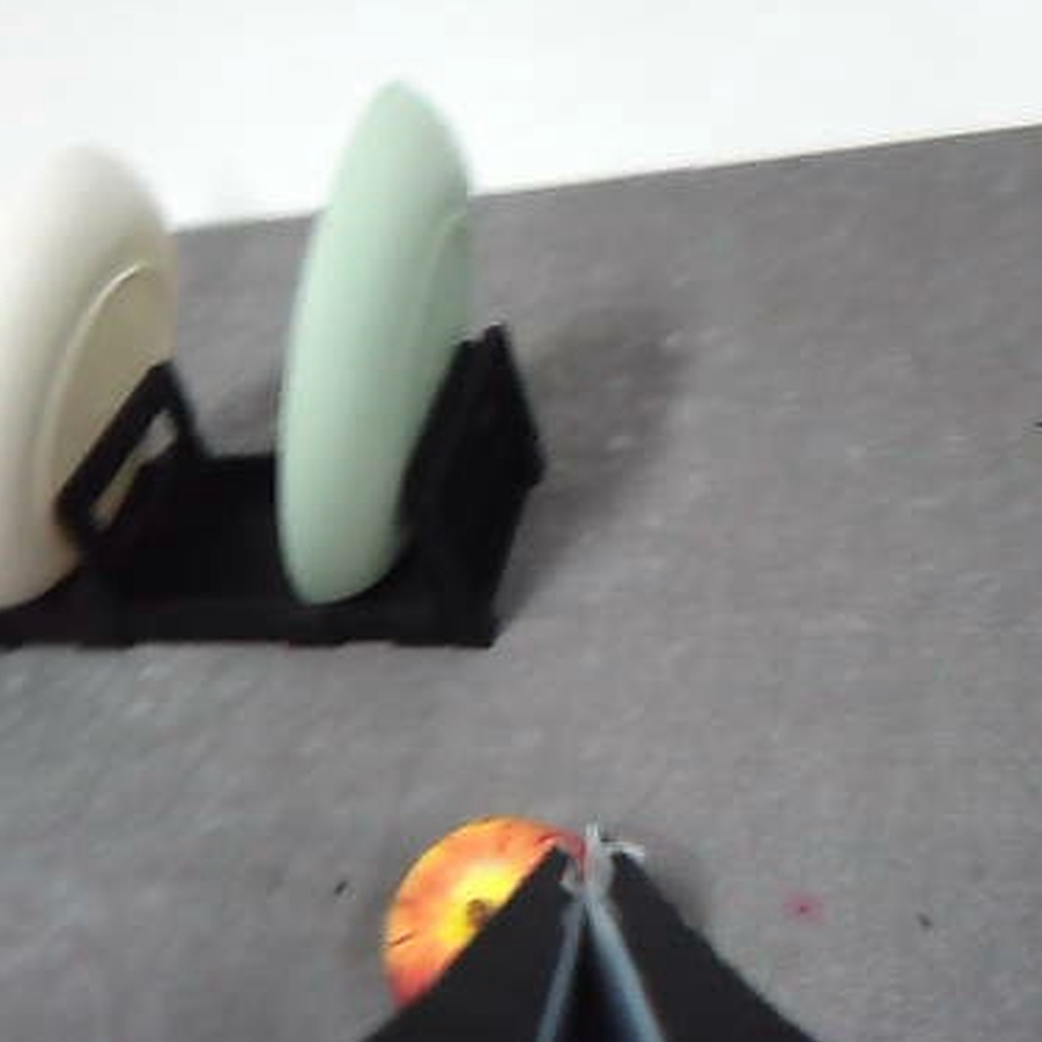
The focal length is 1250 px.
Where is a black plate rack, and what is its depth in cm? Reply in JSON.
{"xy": [407, 571], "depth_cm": 50.1}
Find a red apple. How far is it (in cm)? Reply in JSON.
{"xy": [454, 907], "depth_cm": 34.7}
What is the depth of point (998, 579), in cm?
47.7
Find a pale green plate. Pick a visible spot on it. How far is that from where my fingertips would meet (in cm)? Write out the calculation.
Where the fingertips would meet: at (599, 874), depth ≈ 13.4 cm
Pale green plate: at (370, 334), depth ≈ 39.6 cm
Forward = object depth - fingertip depth = 39.6 - 13.4 = 26.2 cm
Right of the fingertips ≈ -7.2 cm
Down from the fingertips ≈ -12.0 cm
Total distance = sqrt(forward^2 + right^2 + down^2) = sqrt(26.2^2 + (-7.2)^2 + (-12.0)^2) = 29.7 cm
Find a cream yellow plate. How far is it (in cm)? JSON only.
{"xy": [31, 379], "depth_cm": 44.4}
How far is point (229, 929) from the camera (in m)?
0.431
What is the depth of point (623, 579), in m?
0.518
